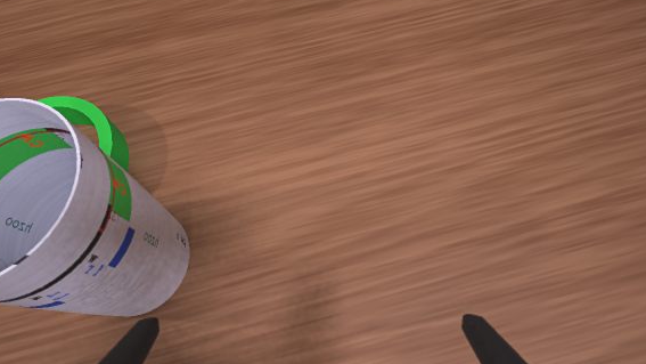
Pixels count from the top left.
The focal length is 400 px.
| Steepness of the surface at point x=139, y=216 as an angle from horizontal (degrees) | 89 degrees |
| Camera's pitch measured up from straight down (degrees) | 23 degrees |
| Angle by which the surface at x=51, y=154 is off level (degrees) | 89 degrees |
